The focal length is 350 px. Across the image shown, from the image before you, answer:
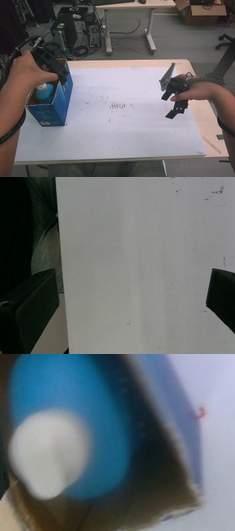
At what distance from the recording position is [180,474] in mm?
189

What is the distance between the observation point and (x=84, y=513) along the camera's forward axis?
0.25 metres

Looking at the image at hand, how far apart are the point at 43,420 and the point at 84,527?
10.4cm

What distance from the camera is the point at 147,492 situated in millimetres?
213

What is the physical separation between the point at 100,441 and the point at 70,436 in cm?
2.4

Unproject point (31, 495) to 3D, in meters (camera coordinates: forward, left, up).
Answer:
(0.211, 0.049, -0.030)

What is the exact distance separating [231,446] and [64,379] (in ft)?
0.69

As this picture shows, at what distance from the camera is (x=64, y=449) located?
151 millimetres

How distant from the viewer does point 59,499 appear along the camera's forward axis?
23.5 centimetres

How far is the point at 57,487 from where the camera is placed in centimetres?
15.2

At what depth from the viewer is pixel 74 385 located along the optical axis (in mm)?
175

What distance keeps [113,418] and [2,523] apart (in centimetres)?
29.3

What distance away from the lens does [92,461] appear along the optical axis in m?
0.17

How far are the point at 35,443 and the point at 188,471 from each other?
7.6cm

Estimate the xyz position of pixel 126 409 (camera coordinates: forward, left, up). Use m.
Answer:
(0.190, -0.005, 0.018)

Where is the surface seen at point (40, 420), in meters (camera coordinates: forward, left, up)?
(0.153, 0.033, 0.010)

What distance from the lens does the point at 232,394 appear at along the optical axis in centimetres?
31.6
